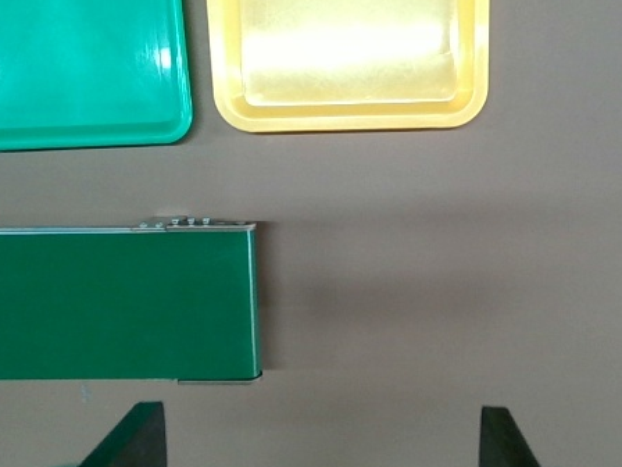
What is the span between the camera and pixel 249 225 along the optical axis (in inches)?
20.26

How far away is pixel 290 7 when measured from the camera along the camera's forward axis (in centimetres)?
52.6

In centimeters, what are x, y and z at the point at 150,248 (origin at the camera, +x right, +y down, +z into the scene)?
(-14.9, 1.4, 52.2)

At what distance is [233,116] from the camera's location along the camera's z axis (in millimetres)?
530

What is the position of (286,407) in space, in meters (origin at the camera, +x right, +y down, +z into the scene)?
(-0.027, 0.198, 0.618)

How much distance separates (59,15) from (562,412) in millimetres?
680

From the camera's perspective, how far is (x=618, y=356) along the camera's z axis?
0.565m

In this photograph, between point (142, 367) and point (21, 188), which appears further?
point (21, 188)

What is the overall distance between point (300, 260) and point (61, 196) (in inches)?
10.26

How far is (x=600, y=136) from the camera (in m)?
0.520

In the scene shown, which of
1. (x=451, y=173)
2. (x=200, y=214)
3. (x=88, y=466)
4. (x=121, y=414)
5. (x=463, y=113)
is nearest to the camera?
(x=88, y=466)

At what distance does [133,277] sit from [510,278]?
38.2cm

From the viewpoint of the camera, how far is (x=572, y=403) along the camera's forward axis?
0.582m

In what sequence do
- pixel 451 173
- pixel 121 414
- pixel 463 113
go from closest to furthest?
pixel 463 113 → pixel 451 173 → pixel 121 414

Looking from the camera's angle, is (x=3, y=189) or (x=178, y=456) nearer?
(x=3, y=189)

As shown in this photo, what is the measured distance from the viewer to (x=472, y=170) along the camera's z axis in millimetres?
540

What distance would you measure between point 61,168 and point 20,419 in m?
0.298

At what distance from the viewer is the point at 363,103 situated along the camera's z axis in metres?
0.539

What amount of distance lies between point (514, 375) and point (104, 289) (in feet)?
1.437

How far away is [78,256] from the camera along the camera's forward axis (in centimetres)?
52.9

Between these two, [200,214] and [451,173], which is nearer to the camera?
[451,173]

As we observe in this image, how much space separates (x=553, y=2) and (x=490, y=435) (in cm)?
49.8

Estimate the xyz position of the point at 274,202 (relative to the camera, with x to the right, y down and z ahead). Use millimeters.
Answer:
(-37, -33, 569)
